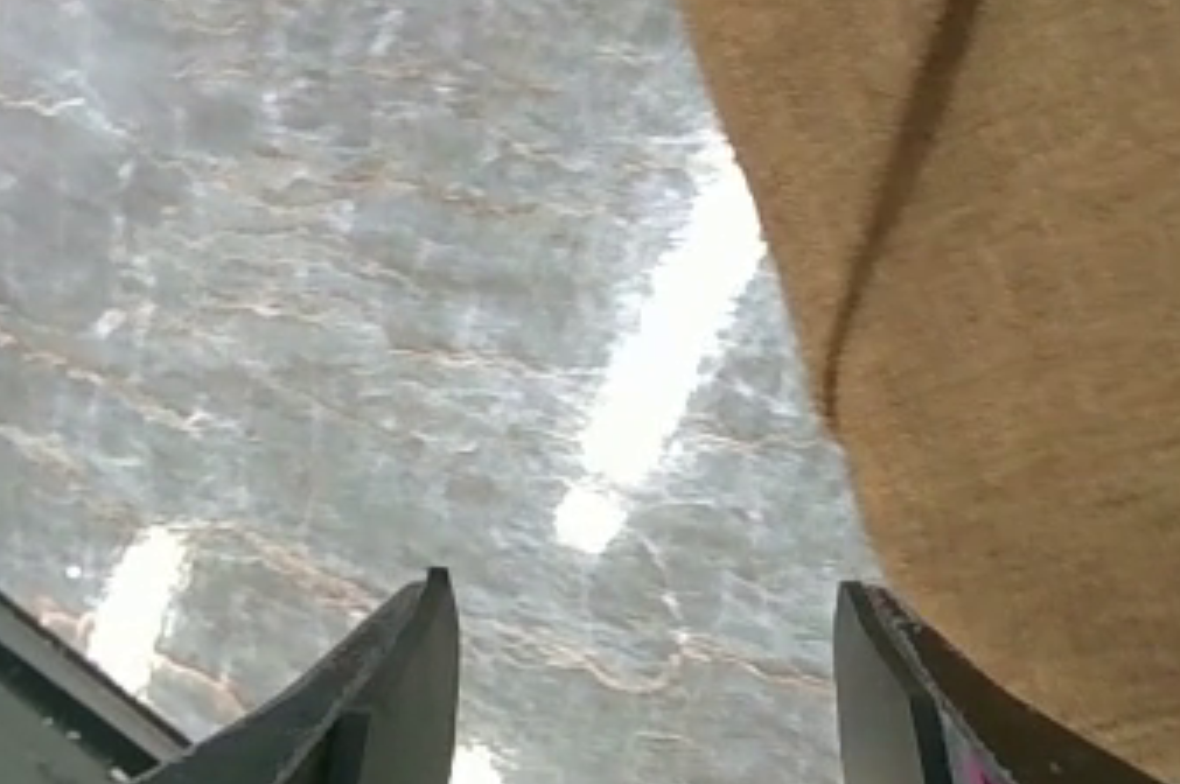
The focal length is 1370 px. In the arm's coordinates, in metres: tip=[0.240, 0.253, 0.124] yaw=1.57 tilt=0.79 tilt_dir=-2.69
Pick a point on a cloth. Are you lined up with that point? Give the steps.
Cloth: pixel (1153, 474)
Where the gripper would land if lowered straight down: (873, 453)
Gap right in the picture ≈ 0.046 m
Gap up in the picture ≈ 0.000 m
Picture right, in the arm's axes = (cos(yaw), sin(yaw)) = (cos(1.57), sin(1.57)) = (0.001, 1.000)
Picture up, in the arm's axes = (-sin(yaw), cos(yaw)) = (-1.000, 0.001)
Move = gap right * picture right + gap up * picture up = 0.046 * (0.001, 1.000) + 0.000 * (-1.000, 0.001) = (0.000, 0.046) m
Goal = tip + move = (0.240, 0.253) + (0.000, 0.046) = (0.240, 0.299) m
Length of the move = sqrt(0.000^2 + 0.046^2) = 0.046 m
Lined up (within 0.02 m)? 0.046 >= 0.02, so no
